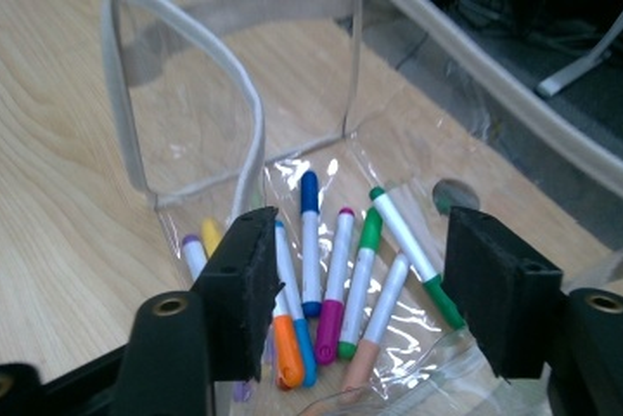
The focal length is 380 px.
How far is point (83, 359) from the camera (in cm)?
26.5
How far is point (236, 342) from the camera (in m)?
0.072
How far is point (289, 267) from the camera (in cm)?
30.4
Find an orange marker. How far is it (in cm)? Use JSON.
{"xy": [291, 370], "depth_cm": 25.5}
